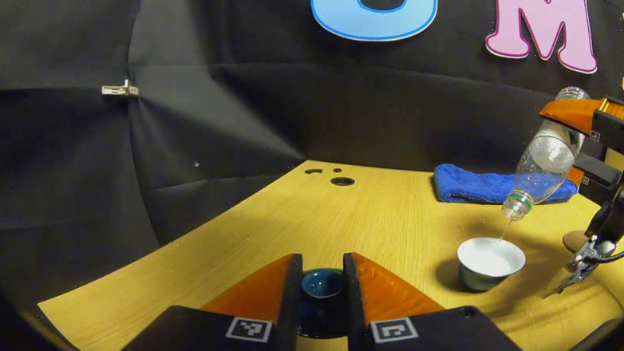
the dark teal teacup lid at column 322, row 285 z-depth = 12.9cm
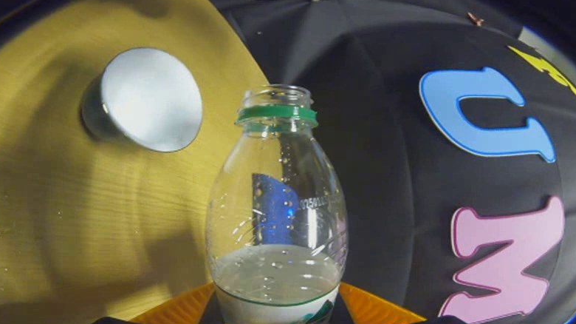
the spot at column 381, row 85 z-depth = 44.0cm
